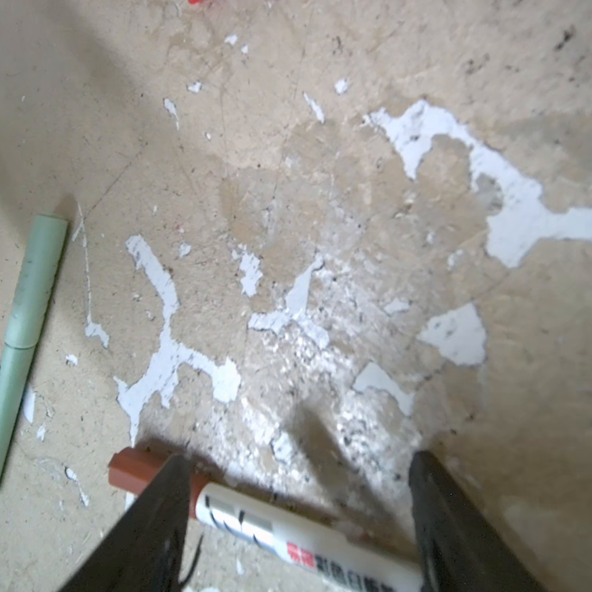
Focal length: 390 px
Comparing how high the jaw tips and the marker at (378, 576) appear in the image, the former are higher.
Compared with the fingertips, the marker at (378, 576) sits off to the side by 20 mm right.
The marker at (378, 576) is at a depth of 97 mm.
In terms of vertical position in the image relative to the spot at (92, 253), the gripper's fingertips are further down.
